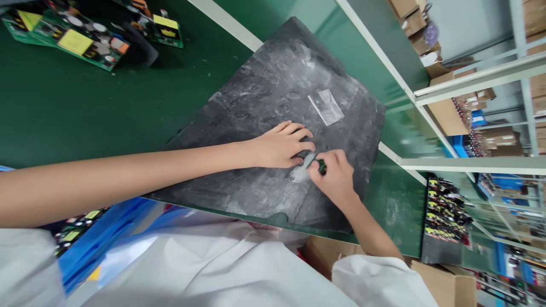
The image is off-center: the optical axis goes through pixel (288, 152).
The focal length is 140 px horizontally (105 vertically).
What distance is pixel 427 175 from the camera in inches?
25.50

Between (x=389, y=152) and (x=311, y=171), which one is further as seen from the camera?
(x=389, y=152)

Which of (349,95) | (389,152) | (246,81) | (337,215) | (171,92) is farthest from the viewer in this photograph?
(389,152)

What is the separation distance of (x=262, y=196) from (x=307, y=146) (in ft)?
0.45

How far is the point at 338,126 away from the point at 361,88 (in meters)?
0.22

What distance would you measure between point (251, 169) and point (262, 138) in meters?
0.07

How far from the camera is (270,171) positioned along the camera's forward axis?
0.25m

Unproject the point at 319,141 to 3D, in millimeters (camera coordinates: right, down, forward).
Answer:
(71, -32, 314)

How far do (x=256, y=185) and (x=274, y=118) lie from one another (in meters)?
0.16

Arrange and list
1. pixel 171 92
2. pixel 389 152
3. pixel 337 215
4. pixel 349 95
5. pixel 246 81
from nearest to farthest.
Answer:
pixel 171 92 < pixel 246 81 < pixel 337 215 < pixel 349 95 < pixel 389 152

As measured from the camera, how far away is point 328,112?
32.7 cm

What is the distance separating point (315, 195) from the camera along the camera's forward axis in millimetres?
288

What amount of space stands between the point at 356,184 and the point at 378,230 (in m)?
0.13

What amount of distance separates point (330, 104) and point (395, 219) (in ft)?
1.74

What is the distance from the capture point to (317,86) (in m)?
0.33

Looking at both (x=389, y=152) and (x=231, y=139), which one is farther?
(x=389, y=152)

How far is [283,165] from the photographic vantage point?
215 mm

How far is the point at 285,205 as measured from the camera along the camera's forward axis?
0.836 ft

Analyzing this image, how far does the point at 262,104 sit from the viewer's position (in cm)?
25.4

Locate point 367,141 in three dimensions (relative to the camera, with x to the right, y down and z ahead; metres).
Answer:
(0.230, -0.042, 0.404)

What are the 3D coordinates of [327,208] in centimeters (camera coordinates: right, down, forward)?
(8.3, 16.1, 30.0)

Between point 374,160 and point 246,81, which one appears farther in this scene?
point 374,160

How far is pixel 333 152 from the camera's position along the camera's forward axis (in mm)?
238
